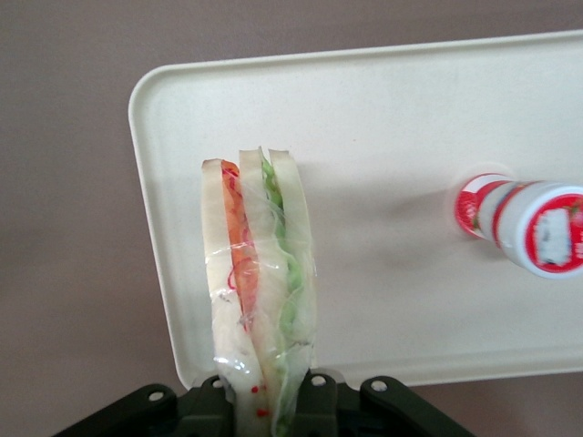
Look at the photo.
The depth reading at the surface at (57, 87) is 25 centimeters.
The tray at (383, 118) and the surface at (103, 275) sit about 25 centimeters from each other.
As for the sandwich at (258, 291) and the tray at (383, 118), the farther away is the tray.
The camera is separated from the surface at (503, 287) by 28 centimeters.
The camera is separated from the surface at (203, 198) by 14 centimeters.
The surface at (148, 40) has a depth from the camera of 24 centimeters.
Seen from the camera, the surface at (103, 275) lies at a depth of 28 centimeters.
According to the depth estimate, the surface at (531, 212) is 18 centimeters from the camera.
